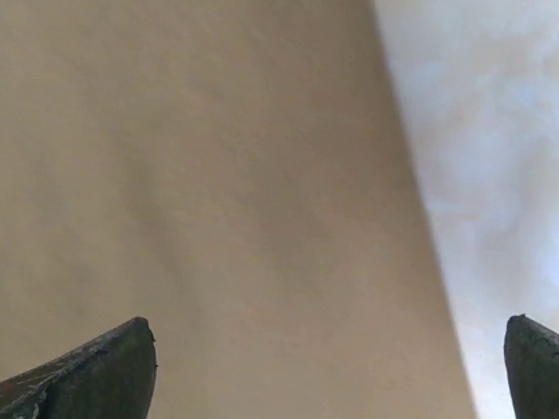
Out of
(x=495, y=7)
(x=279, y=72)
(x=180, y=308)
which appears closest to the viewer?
(x=495, y=7)

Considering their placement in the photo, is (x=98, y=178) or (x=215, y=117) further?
(x=98, y=178)

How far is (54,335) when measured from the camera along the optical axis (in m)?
0.246

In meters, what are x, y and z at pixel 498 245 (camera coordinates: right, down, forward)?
(0.070, 0.011, 0.178)

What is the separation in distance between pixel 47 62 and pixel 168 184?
0.062m

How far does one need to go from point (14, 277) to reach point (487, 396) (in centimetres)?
19.1

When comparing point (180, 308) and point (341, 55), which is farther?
point (180, 308)

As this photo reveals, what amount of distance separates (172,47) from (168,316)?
9.8cm

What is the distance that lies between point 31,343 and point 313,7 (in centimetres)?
17.7

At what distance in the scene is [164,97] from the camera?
0.208m

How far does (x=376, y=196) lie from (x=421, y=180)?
0.016 metres

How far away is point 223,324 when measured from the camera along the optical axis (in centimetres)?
21.8

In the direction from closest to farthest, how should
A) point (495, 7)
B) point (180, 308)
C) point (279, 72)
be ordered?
point (495, 7), point (279, 72), point (180, 308)

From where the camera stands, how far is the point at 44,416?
94 mm

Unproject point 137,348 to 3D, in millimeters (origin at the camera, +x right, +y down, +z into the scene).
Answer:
(-32, 32, 135)

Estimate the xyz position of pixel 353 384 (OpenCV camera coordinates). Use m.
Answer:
(0.027, 0.063, 0.204)

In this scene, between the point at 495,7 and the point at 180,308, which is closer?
the point at 495,7

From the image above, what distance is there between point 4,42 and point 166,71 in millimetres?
66

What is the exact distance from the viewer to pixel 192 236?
21.5 cm

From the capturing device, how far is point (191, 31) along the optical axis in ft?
0.658

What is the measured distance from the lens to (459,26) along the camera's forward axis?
0.560ft

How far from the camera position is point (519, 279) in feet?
0.582

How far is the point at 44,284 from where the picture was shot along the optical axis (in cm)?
24.2
